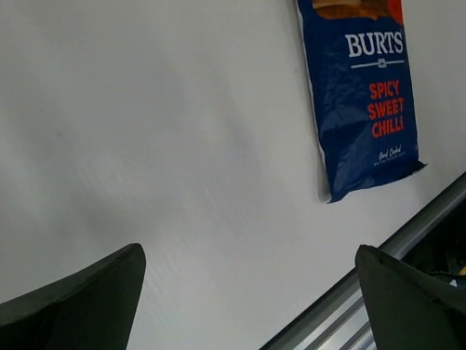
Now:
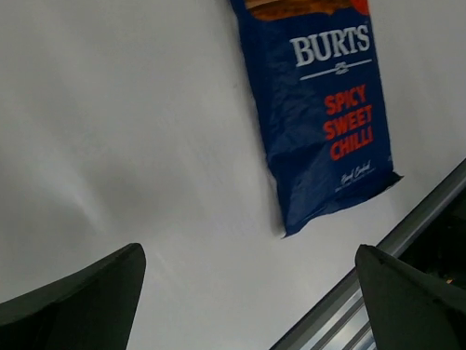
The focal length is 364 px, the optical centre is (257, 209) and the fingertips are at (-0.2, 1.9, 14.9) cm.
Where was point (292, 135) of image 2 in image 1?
[341, 113]
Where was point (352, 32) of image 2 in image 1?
[390, 35]
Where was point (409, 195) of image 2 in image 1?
[430, 185]
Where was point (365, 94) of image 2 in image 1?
[398, 88]
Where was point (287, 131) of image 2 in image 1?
[337, 109]
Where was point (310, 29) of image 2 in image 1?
[359, 29]
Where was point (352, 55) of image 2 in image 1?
[390, 54]
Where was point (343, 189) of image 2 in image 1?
[380, 165]
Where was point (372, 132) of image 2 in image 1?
[403, 121]
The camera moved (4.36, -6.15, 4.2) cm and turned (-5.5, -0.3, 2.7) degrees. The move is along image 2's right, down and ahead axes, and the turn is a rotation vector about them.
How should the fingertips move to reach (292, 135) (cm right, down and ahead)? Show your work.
Match in image 1: (341, 113)
Lens distortion: small
Corrected for the turn = (341, 113) rotated by (5.5, 0.3, -2.7) degrees = (340, 70)
Disparity in y = 70 − 135 = -65 px
Pixels from centre = 70 − 209 = -139 px
Depth = (focal length × move down − pixels from centre × move ahead) ÷ disparity = (364 × (-6.15) − (-139) × 4.2) ÷ (-65) = (-2238.6 − (-583.8)) ÷ (-65) = -1654.8 ÷ (-65) = 25.5 cm
Right of the camera = (x − centre x) × depth ÷ focal length = (292 − 257) × 25.5 ÷ 364 = 2.5 cm
Down from the camera = (y − centre y) × depth ÷ focal length = (135 − 209) × 25.5 ÷ 364 = -5.2 cm
Offset = (right, down, depth) − fingertips = (2.5, -5.2, 25.5) − (-0.2, 1.9, 14.9) = (2.7, -7.1, 10.6) cm
If I closed now, would that point be between the fingertips? no
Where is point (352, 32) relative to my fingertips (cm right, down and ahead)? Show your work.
Match in image 1: (390, 35)
Lens distortion: small
Corrected for the turn = (390, 35) rotated by (5.5, 0.3, -2.7) degrees = (390, -17)
Disparity in y = -17 − 32 = -49 px
Pixels from centre = -17 − 209 = -226 px
Depth = (focal length × move down − pixels from centre × move ahead) ÷ disparity = (364 × (-6.15) − (-226) × 4.2) ÷ (-49) = (-2238.6 − (-949.2)) ÷ (-49) = -1289.4 ÷ (-49) = 26.3 cm
Right of the camera = (x − centre x) × depth ÷ focal length = (352 − 257) × 26.3 ÷ 364 = 6.9 cm
Down from the camera = (y − centre y) × depth ÷ focal length = (32 − 209) × 26.3 ÷ 364 = -12.8 cm
Offset = (right, down, depth) − fingertips = (6.9, -12.8, 26.3) − (-0.2, 1.9, 14.9) = (7.1, -14.7, 11.4) cm
If I closed now, would that point be between the fingertips? no
